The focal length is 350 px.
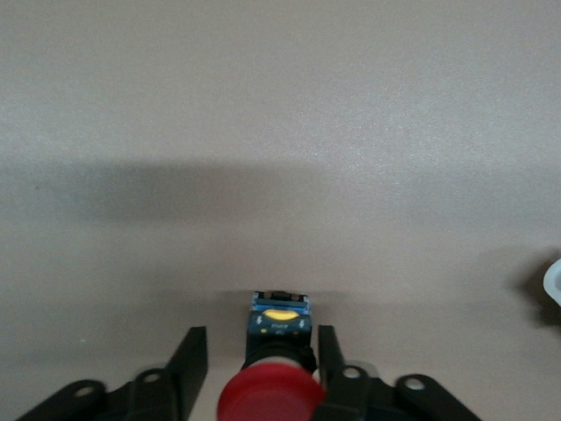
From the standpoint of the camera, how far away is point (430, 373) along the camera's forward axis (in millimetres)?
204

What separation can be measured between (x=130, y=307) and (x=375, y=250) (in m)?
0.141

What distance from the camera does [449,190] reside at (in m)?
0.188

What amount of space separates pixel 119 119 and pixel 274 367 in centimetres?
14.3

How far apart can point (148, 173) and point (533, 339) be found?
24.3 cm

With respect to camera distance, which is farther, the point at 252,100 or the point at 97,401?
the point at 252,100

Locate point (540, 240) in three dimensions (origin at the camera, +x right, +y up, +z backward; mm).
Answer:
(149, -17, -194)

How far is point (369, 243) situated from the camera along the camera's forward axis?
19.1 centimetres

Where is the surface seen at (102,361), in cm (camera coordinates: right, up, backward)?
(-10.3, -8.7, -19.7)

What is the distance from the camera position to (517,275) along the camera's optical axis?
196 mm

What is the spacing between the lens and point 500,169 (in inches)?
7.37

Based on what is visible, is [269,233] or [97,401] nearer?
[97,401]

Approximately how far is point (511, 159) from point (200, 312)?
193 millimetres

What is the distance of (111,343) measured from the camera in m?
0.196

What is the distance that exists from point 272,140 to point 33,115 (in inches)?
4.85

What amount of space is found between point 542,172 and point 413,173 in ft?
0.241

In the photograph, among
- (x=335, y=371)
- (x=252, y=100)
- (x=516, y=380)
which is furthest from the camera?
(x=516, y=380)

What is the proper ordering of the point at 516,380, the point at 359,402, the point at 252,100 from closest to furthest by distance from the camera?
the point at 359,402, the point at 252,100, the point at 516,380

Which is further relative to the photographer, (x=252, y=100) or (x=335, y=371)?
(x=252, y=100)

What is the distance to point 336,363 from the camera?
0.122 metres

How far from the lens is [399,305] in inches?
7.75

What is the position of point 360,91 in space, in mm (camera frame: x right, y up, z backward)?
(42, 62, -179)

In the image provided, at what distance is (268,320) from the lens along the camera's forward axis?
0.548 ft
